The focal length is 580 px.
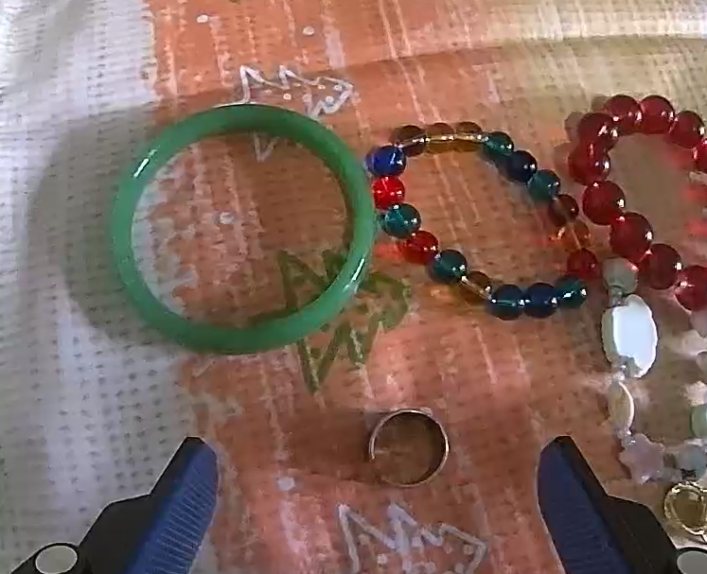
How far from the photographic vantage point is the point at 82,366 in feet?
0.461

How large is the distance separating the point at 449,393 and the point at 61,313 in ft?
0.348

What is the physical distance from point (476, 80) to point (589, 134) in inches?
1.57

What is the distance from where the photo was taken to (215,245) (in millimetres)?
155

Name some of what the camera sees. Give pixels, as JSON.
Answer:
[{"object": "green bangle", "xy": [244, 229]}, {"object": "pastel shell bracelet", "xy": [661, 399]}, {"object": "multicoloured bead bracelet", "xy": [481, 224]}, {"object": "small metal ring", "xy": [410, 448]}, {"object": "red bead bracelet", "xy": [661, 200]}]

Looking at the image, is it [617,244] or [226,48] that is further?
[226,48]

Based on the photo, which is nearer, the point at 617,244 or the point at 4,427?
the point at 4,427

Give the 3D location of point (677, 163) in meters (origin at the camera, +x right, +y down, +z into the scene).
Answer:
(0.108, -0.043, 0.171)

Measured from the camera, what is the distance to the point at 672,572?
0.223ft

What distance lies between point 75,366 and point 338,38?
5.10 inches

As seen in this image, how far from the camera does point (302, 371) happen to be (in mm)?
146

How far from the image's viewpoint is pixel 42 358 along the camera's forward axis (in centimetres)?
14.0

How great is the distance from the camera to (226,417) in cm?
14.0

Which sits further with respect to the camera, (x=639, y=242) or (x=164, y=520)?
(x=639, y=242)

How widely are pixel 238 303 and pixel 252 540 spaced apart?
61mm

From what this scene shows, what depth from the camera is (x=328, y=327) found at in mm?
150

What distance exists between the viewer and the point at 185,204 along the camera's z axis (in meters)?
0.159

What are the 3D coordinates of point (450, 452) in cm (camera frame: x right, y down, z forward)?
(2.4, 4.2, 14.1)
